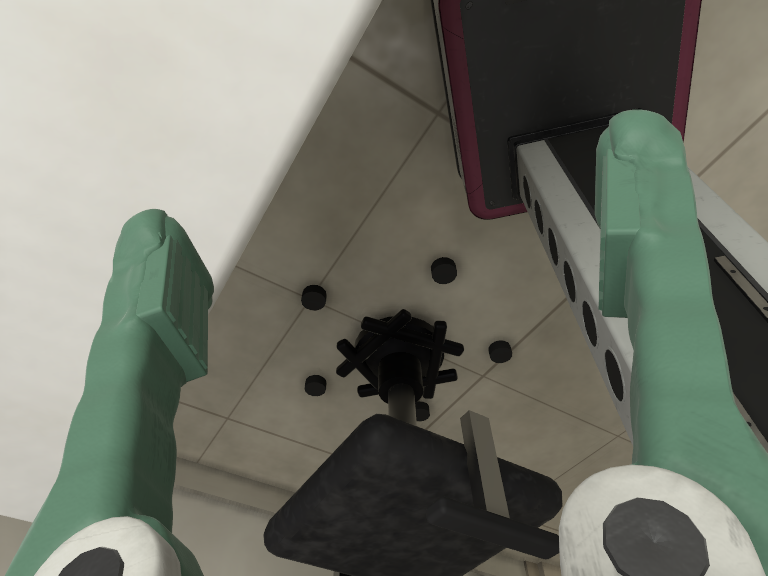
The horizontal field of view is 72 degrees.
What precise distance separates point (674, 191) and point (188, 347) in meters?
0.10

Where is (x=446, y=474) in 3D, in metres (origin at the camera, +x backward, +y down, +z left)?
(-0.965, 0.341, -0.114)

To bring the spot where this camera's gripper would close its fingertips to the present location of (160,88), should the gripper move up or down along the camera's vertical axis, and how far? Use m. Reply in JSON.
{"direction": "up", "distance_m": 0.109}

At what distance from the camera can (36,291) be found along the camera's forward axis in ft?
1.44

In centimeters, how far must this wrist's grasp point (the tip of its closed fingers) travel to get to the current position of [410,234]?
118.3

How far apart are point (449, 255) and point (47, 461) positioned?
3.202 feet

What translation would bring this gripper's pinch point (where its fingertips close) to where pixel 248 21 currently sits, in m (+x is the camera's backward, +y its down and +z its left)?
(-0.181, -0.140, 0.081)

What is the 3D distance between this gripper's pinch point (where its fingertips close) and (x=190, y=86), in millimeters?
263

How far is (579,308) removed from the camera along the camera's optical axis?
0.66m

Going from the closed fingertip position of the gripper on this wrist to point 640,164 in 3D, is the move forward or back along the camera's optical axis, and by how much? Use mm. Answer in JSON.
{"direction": "back", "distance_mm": 30}

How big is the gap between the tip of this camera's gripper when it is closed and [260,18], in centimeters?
24.1

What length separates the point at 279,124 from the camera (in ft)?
1.16

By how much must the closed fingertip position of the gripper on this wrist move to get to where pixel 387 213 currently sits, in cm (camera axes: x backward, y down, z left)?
(-113.7, -16.0, -0.8)

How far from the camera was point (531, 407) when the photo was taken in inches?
68.33

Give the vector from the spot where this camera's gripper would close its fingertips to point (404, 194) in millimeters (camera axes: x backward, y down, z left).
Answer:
(-1106, -201, -48)

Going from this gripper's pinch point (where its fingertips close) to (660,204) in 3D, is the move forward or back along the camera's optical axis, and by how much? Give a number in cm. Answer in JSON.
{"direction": "back", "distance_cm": 3.9}

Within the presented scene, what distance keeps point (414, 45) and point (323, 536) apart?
3.314 feet

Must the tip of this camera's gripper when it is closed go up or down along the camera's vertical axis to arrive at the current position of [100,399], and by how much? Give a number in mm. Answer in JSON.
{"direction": "down", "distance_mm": 39}

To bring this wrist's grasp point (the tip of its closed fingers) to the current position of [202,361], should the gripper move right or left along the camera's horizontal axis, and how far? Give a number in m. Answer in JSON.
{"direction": "left", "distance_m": 0.041}

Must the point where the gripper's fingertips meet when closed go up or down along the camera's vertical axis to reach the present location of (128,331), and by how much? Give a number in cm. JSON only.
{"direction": "down", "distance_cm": 2.8}
